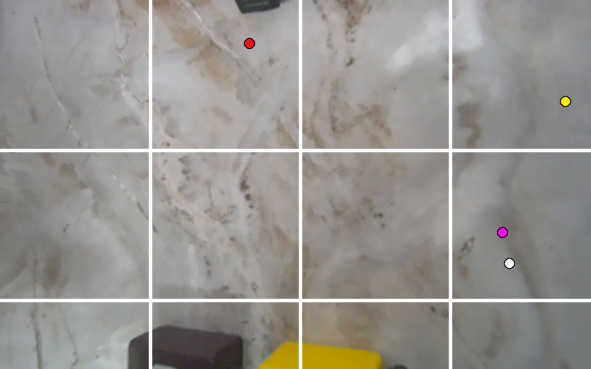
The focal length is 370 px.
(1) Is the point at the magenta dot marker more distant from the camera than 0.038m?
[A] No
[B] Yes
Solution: [B]
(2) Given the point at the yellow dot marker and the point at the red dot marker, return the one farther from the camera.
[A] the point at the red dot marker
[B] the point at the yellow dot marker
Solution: [A]
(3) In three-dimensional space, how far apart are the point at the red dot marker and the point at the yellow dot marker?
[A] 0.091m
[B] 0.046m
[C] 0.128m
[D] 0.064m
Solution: [A]
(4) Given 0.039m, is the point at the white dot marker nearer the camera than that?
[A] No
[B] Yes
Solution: [A]
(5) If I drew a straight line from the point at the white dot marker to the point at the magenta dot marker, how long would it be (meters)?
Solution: 0.007m
